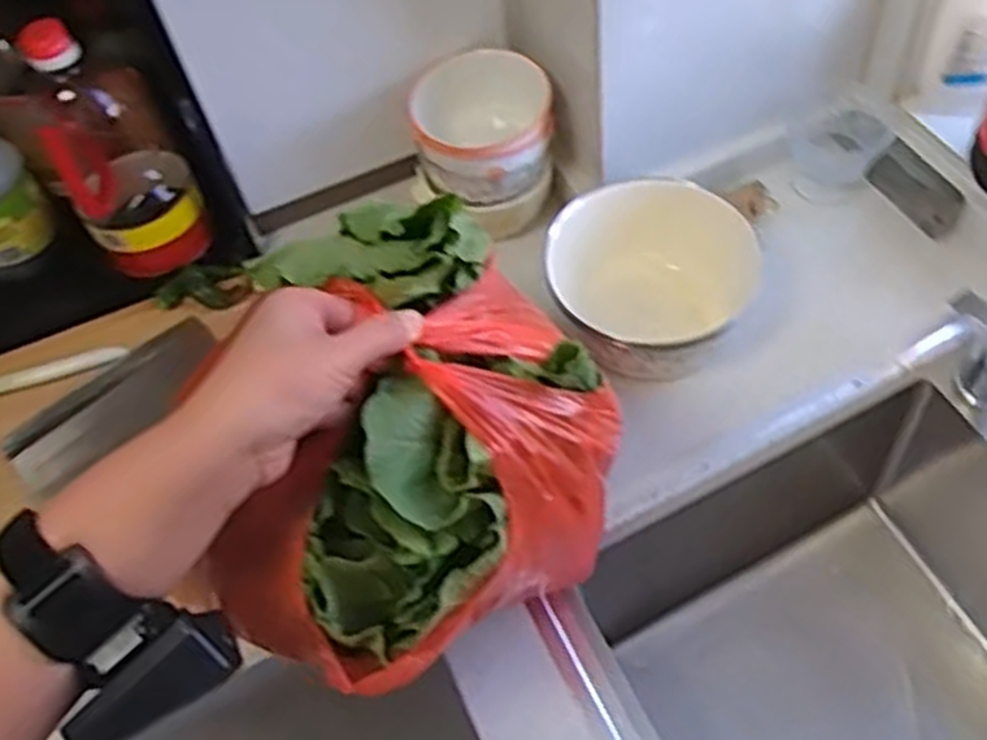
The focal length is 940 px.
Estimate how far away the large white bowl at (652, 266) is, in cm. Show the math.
Edges: (544, 276), (761, 276)
True span ≈ 18.9 cm
Span in the image = 761 - 544 = 217 px
Distance from the camera = focal length × true span / span in the image = 940 × 18.9 / 217 = 81.9 cm
